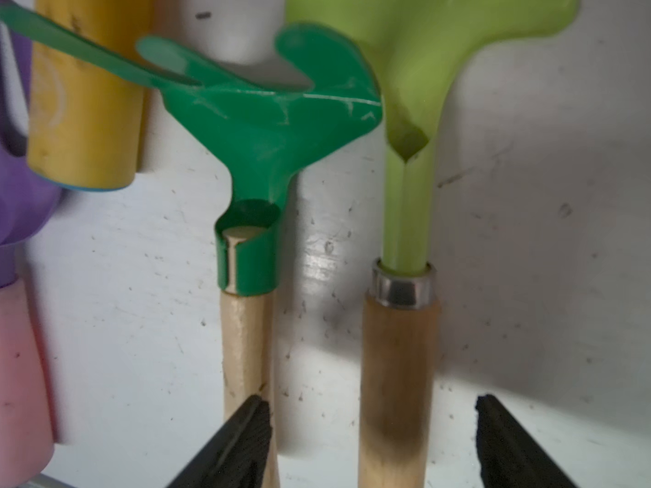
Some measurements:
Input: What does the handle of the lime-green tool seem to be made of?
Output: It seems to be made of light-coloured wood.
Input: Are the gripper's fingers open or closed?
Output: The fingers are open, with a gap between them.
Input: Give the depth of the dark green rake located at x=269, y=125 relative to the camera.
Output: That's 9.0 cm.
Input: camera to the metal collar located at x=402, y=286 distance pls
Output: Its depth is about 8.5 cm.
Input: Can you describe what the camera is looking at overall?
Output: Several small hand tools, which look like gardening tools, lie on a scuffed white surface. A dark green rake and a lime-green tool are in the middle, with yellow, purple and pink items at the left edge. Two dark gripper fingers reach in from the bottom.
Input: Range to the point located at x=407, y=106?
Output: Somewhere near 8.0 cm.
